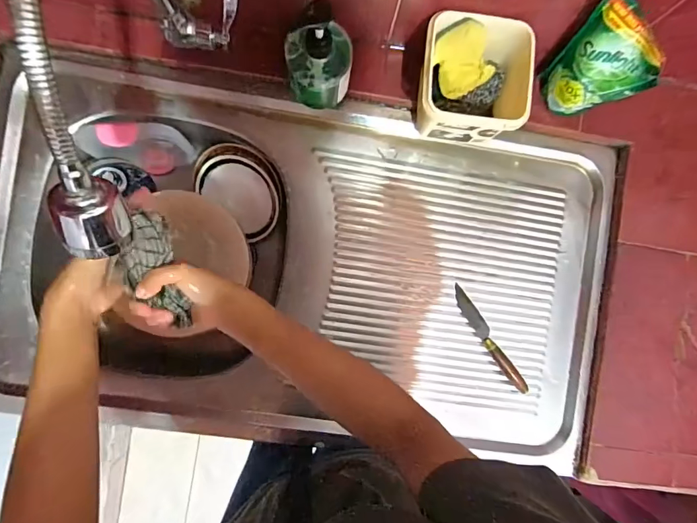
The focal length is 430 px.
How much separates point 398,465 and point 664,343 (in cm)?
51.7

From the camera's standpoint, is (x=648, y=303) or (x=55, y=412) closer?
(x=55, y=412)

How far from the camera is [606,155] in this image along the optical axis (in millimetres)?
655

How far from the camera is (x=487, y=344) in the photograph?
2.020ft

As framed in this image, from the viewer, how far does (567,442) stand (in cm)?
61.3

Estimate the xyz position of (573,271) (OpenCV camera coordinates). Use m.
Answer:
(0.340, 0.017, 0.636)

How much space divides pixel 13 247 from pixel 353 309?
473mm

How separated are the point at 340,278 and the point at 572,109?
1.298ft

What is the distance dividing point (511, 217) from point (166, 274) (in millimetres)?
502

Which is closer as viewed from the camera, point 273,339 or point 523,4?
point 273,339

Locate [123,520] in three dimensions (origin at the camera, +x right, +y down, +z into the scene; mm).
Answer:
(-638, 743, 1192)

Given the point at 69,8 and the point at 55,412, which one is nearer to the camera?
the point at 55,412

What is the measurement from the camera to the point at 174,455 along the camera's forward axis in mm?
1244

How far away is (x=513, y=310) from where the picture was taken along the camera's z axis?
63.2 centimetres

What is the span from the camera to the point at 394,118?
0.633 meters

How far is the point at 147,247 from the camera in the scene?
41.0 cm

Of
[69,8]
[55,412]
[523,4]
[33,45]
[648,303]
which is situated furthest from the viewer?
[648,303]

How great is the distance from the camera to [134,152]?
0.716m

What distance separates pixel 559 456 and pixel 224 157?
0.689 m

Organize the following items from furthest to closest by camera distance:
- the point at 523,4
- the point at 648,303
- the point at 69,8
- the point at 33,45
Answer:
the point at 648,303 → the point at 69,8 → the point at 523,4 → the point at 33,45

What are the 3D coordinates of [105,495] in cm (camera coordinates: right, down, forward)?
(-66.3, 64.4, 114.9)

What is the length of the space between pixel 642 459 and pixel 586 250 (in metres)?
0.362

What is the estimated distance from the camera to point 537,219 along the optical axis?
2.168ft
